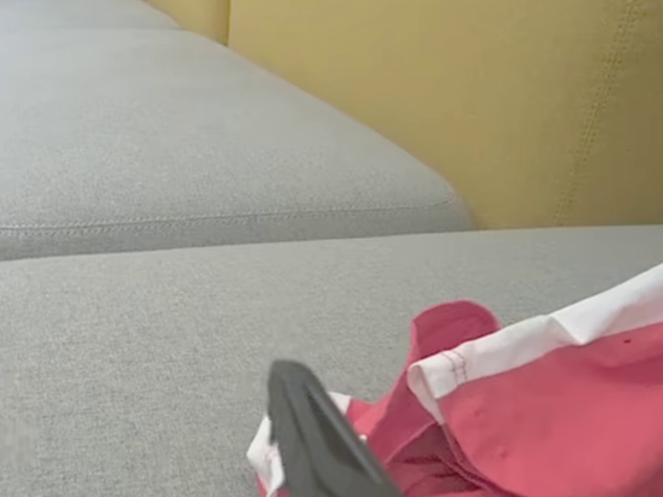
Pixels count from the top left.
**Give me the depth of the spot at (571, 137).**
about 0.78 metres

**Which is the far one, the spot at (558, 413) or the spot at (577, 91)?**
the spot at (577, 91)

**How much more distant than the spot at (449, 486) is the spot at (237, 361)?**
about 0.11 metres

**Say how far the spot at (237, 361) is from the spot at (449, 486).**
about 0.14 metres

